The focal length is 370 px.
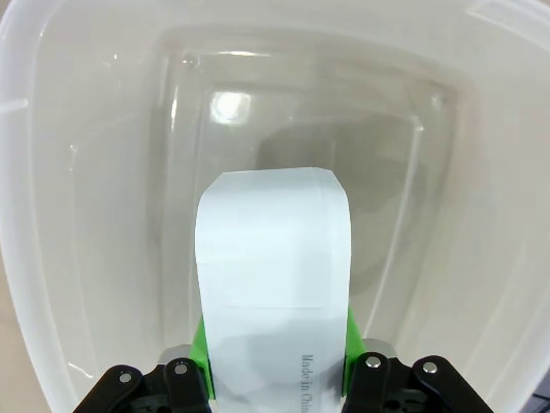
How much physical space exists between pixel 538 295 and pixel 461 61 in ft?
0.38

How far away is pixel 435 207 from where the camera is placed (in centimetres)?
19.7

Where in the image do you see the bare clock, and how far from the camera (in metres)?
[273,280], 0.104 metres

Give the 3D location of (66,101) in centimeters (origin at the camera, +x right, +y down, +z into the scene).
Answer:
(-12.9, -6.5, 20.2)

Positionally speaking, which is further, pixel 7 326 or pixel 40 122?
pixel 7 326

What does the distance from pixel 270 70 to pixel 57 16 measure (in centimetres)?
11.1

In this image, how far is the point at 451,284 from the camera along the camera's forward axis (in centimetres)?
20.6

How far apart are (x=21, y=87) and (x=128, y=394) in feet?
0.34

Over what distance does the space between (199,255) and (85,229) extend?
0.552ft

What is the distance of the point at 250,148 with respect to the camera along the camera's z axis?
0.20 m

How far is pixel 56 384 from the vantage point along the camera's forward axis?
0.491 feet

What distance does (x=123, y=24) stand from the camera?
0.18 meters

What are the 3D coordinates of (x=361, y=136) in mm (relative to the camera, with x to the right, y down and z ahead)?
(45, -36, 190)

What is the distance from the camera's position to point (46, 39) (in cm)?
10.0

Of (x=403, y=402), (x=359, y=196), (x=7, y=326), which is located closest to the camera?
(x=403, y=402)

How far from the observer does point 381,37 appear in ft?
0.55

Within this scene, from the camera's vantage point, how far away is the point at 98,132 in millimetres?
207

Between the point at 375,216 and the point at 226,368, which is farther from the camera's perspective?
the point at 375,216
